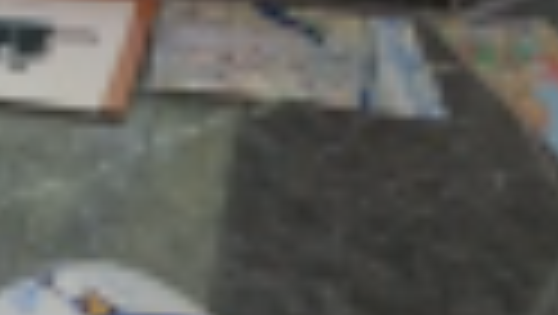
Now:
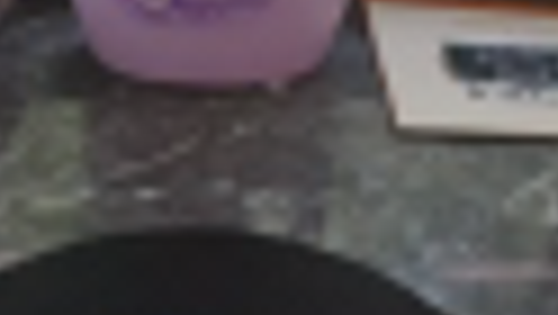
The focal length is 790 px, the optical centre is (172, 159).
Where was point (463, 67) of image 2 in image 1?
out of view
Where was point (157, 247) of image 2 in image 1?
out of view
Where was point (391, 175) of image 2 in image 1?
out of view
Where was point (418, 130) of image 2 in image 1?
out of view
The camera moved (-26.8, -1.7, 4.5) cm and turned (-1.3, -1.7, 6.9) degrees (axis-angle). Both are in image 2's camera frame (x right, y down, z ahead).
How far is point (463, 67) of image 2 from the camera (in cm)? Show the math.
In image 1: out of view, so can't triangulate
Estimated depth ≈ 34.8 cm
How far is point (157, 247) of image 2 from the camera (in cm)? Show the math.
In image 1: out of view, so can't triangulate
Estimated depth ≈ 27.2 cm
